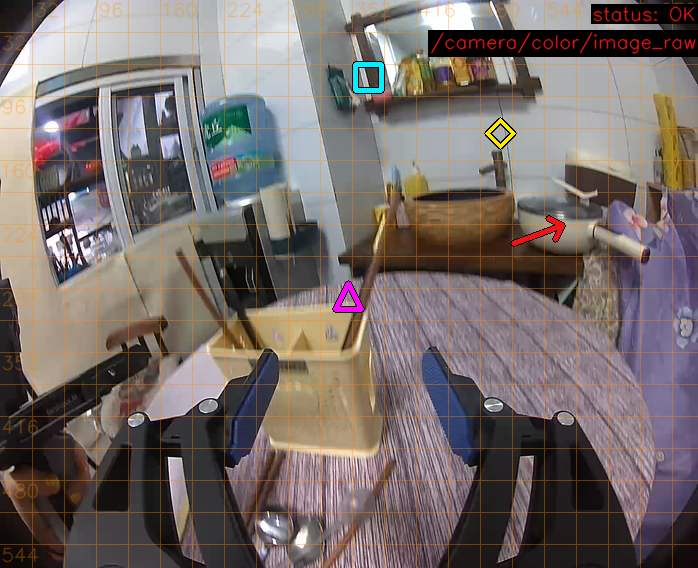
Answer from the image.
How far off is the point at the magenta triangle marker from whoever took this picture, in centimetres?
It's 60.7 cm away.

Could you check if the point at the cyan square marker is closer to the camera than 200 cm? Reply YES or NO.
YES

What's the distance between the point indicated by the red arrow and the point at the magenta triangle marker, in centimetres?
57.2 cm or so.

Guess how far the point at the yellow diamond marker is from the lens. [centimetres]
Looks like 83.0 cm.

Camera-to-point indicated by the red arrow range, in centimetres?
Somewhere near 50.5 cm.

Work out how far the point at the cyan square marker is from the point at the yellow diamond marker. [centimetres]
My estimate is 63.2 cm.

